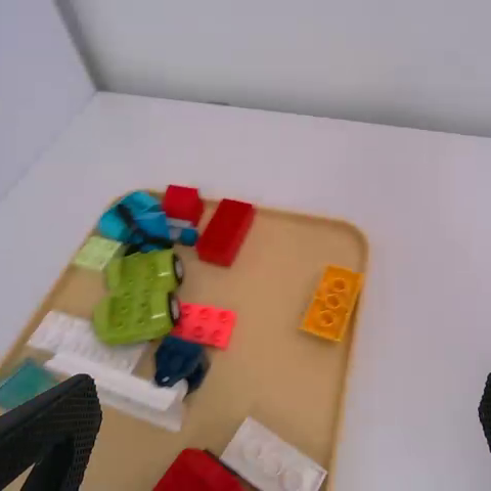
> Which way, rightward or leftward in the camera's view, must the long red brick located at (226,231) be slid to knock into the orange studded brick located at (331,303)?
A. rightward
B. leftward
A
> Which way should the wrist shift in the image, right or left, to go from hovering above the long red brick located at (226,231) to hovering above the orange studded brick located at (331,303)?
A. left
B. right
B
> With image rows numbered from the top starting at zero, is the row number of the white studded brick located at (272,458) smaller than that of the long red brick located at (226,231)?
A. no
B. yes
A
